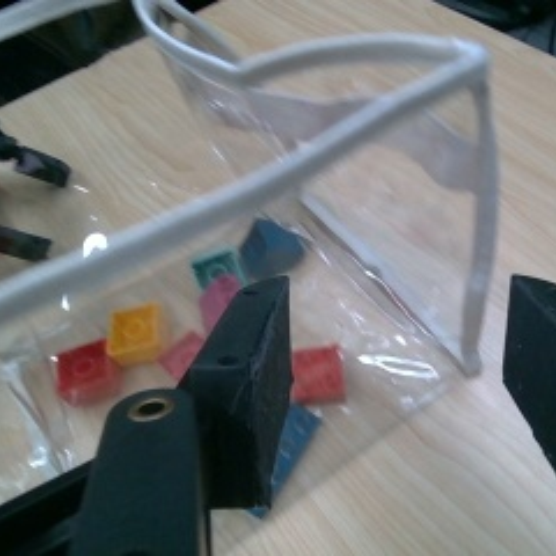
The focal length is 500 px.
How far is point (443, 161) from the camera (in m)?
0.21
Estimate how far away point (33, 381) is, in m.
0.33
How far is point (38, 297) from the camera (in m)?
0.12
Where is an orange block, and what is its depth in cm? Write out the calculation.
Pixel: (137, 334)
Edges: (136, 306), (136, 362)
Apparent size = 362 - 306 = 56 px
Physical size ≈ 3.7 cm
Distance from the camera = focal length · physical size / apparent size = 500 · 3.7 / 56 = 33.0 cm
